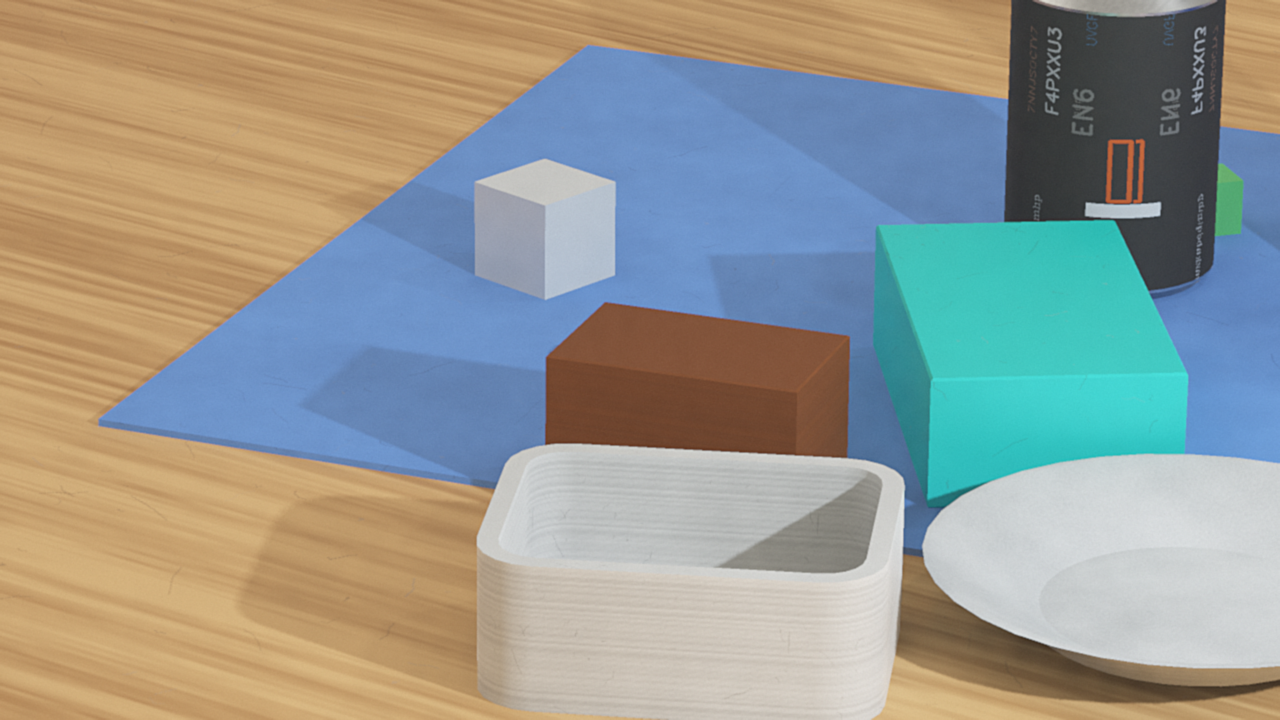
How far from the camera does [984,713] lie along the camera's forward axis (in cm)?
160.8

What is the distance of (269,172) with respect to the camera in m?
2.046

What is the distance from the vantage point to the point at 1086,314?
1783mm

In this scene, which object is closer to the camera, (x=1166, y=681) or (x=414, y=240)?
(x=1166, y=681)

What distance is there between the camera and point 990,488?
5.602 ft

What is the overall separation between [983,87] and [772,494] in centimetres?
50.7

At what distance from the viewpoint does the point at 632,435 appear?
1.722 m

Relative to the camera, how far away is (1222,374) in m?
1.855

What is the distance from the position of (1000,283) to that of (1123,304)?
0.043 metres

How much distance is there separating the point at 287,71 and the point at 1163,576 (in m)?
0.585

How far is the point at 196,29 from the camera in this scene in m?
2.206

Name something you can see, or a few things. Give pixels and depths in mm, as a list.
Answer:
- block (544, 228): 1907 mm
- tray (689, 613): 1590 mm

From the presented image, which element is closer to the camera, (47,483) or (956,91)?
(47,483)

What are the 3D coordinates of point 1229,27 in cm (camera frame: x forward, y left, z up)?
(221.9, -23.6, 13.3)

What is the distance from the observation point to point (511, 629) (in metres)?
1.599

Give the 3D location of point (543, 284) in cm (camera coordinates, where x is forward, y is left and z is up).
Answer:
(191.5, 3.3, 2.6)

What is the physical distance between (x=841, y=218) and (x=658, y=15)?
0.256 meters

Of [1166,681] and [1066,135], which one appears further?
[1066,135]
